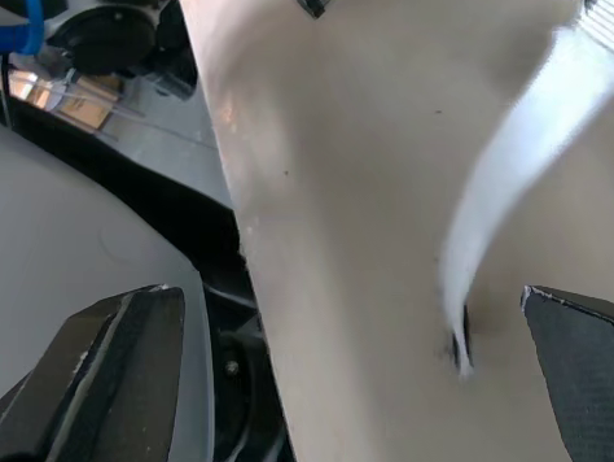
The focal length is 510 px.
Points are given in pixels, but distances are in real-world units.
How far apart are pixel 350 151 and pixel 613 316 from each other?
0.520 feet

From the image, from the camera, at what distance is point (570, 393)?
8.5 cm

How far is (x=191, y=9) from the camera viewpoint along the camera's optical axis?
1.390 feet

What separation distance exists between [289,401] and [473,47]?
0.153 metres

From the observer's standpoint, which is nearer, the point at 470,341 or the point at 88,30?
the point at 470,341

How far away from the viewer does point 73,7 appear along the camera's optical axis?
0.928 ft

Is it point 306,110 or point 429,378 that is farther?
point 306,110

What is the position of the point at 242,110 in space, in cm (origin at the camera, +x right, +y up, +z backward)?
(-3.9, 7.2, -30.9)

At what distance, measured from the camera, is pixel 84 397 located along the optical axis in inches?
2.38

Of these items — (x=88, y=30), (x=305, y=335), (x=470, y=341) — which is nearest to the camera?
(x=470, y=341)

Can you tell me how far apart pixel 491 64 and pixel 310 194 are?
0.305 feet

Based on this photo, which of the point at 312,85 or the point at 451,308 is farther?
the point at 312,85

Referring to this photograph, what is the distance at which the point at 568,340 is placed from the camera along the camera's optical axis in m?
0.086

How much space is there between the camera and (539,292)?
0.314 ft

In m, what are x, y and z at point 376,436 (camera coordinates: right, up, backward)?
(0.023, -0.067, -0.162)

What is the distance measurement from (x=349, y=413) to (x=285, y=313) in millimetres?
58

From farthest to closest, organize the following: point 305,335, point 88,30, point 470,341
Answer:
1. point 88,30
2. point 305,335
3. point 470,341

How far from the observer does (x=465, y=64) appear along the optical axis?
0.633ft

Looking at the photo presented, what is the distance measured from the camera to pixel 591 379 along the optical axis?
0.257 feet

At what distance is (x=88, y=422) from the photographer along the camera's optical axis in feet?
0.194

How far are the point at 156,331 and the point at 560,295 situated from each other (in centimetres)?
7.1

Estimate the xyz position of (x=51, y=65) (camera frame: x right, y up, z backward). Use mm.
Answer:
(-153, 99, -304)
